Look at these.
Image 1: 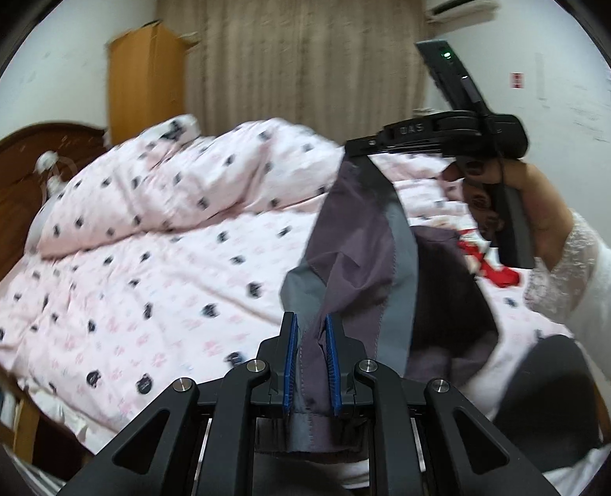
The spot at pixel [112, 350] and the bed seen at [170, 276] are 8.3 inches apart.
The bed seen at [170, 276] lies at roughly 17.6 inches from the camera.
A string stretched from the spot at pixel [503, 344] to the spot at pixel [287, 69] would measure 90.2 inches.
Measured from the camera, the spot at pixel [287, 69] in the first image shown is 66.3 inches away.
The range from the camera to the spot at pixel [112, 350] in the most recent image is 10.2 inches.
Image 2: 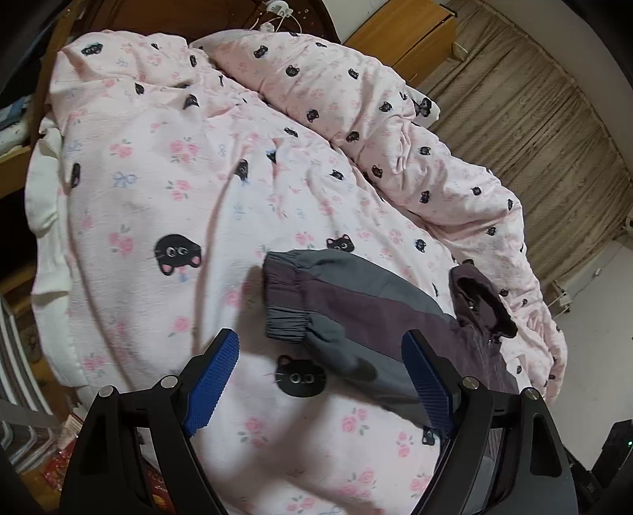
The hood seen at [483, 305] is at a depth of 15.9 inches.
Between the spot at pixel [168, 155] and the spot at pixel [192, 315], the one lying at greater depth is the spot at pixel [168, 155].
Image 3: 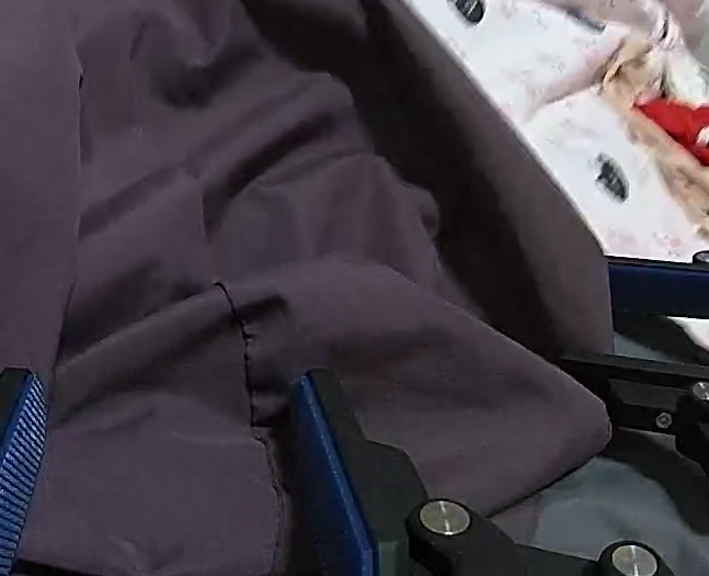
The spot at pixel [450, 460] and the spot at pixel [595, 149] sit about 12.3 inches from each other.
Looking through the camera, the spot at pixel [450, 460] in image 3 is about 5.2 inches away.
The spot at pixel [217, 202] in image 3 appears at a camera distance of 6.2 inches.
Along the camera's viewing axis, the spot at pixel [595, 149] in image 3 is 15.4 inches out.
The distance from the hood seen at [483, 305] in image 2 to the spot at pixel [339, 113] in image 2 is 20.0 inches.
